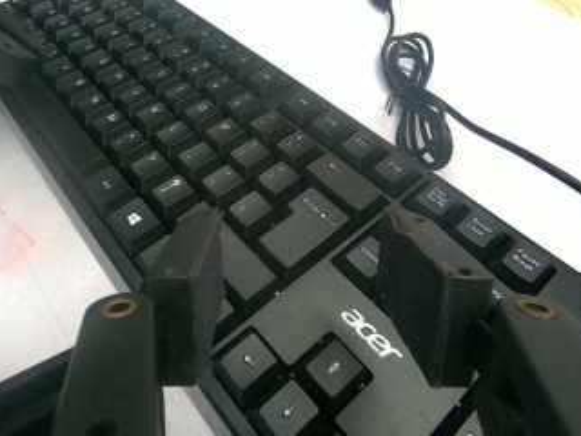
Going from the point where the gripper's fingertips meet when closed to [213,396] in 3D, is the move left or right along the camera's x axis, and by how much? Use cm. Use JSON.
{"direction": "left", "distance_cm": 2.6}

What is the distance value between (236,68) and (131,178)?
0.086 m

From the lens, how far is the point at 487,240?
15.1cm

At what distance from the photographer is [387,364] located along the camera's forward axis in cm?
12.8

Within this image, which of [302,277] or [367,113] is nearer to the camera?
[302,277]

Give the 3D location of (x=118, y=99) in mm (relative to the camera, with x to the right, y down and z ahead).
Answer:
(-88, -61, 196)

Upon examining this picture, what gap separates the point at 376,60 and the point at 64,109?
0.623 ft

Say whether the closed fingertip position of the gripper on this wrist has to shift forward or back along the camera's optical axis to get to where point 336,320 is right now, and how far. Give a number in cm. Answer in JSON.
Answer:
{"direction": "forward", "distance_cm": 2.3}

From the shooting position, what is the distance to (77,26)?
239 millimetres

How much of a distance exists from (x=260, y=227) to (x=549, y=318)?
0.105m

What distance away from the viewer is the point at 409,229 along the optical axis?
0.292ft

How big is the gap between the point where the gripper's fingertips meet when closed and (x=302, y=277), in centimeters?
3.5

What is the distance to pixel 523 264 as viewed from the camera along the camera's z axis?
0.147 metres

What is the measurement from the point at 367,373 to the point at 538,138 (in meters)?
0.173

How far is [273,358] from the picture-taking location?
12.5 centimetres

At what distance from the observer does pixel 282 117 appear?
188mm

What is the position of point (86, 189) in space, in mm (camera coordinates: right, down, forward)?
(-87, -12, 163)

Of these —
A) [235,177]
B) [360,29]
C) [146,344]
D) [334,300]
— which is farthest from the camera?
[360,29]

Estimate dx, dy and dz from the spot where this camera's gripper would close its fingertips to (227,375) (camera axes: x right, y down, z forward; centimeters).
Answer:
(-2.1, 4.2, 0.9)

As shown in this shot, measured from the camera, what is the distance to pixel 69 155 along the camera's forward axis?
17.4 centimetres

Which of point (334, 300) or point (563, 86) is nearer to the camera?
point (334, 300)

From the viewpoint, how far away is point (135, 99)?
7.67 inches

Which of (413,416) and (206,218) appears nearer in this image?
(206,218)

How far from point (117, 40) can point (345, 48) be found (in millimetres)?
146

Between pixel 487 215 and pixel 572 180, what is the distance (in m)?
0.030

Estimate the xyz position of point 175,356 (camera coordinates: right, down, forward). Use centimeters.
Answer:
(-2.2, 2.7, 7.4)

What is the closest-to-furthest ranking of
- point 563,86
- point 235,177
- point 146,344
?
point 146,344 → point 235,177 → point 563,86
